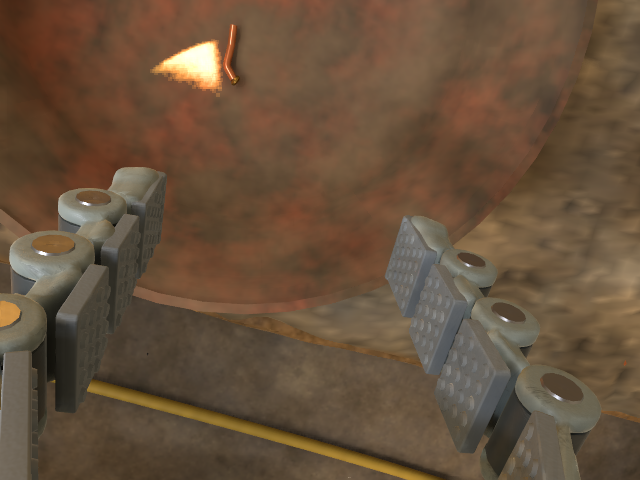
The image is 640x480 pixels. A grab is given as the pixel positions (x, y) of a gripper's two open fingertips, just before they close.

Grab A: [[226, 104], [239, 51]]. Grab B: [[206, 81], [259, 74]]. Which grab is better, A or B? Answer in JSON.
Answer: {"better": "B", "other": "slips"}

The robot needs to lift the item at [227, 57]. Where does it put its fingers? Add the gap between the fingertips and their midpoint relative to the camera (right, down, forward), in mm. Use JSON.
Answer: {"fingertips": [[224, 5], [240, 105]], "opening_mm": 60, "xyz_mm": [-55, -116, 339]}

